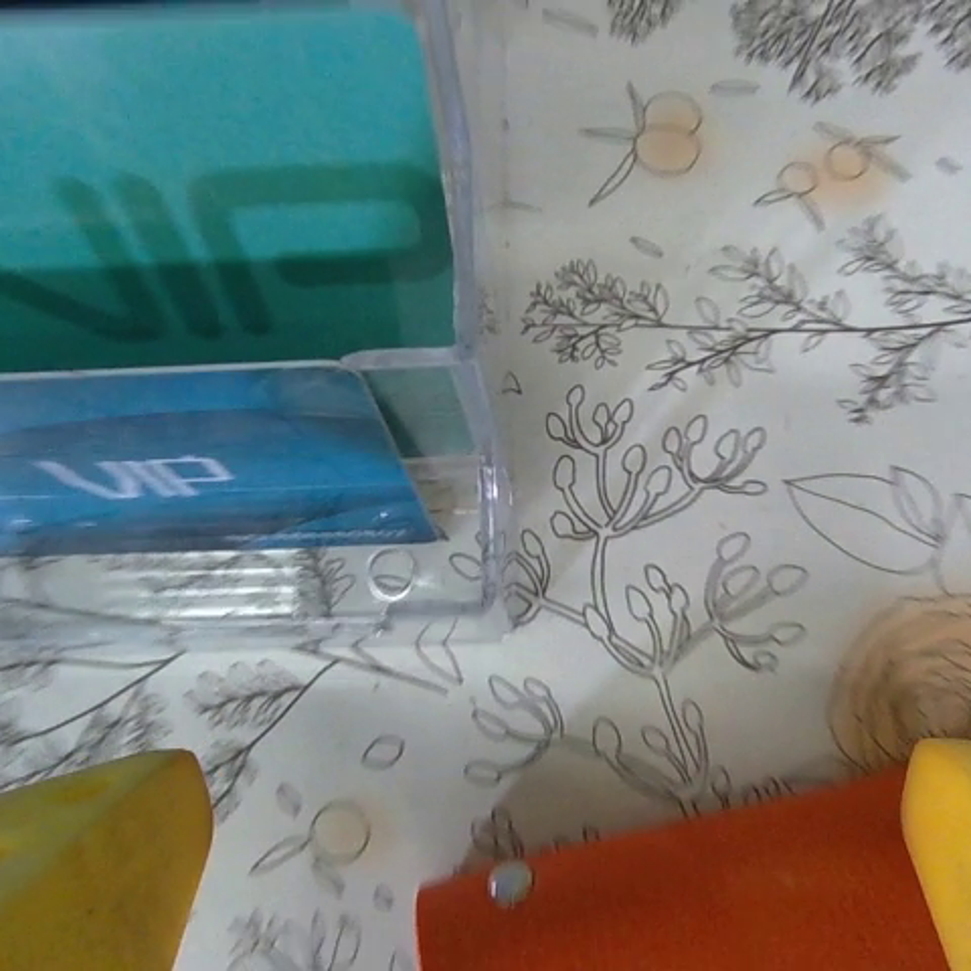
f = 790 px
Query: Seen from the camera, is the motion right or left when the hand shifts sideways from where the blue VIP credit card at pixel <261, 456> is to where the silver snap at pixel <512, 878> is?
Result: right
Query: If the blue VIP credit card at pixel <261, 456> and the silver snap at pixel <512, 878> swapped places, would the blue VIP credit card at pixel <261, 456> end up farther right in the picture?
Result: yes
